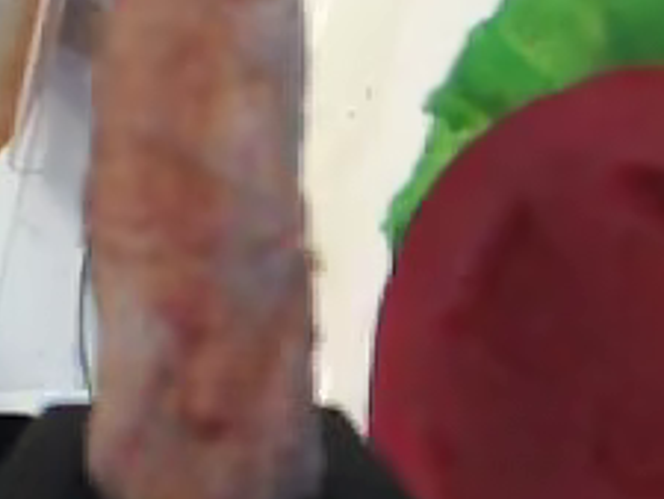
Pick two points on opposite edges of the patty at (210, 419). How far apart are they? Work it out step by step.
Actual size ≈ 1.6 cm
Edges: (90, 419), (317, 419)
Size in pixels = 317 - 90 = 227 px
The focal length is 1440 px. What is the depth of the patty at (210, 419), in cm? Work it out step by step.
Depth = focal length * actual size / size in pixels = 1440 * 1.6 / 227 = 10.1 cm
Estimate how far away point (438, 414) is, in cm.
18.1
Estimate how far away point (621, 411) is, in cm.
15.8
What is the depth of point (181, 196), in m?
0.10
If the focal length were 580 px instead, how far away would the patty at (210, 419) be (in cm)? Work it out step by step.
Depth = focal length * actual size / size in pixels = 580 * 1.6 / 227 = 4.1 cm
